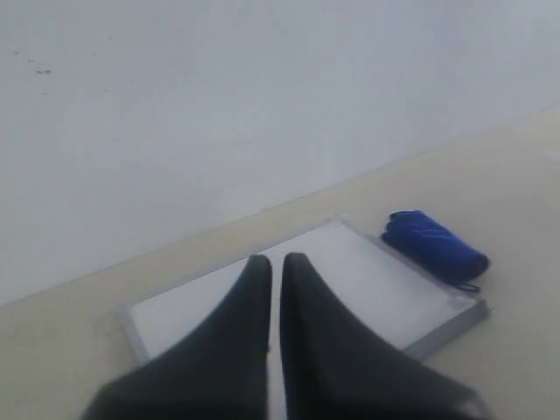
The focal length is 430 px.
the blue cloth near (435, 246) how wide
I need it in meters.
around 0.070 meters
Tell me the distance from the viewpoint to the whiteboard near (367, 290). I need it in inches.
around 24.0 inches
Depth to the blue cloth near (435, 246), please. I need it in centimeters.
around 63.9 centimeters
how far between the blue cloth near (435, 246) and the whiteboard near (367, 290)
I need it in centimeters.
around 12.3 centimeters
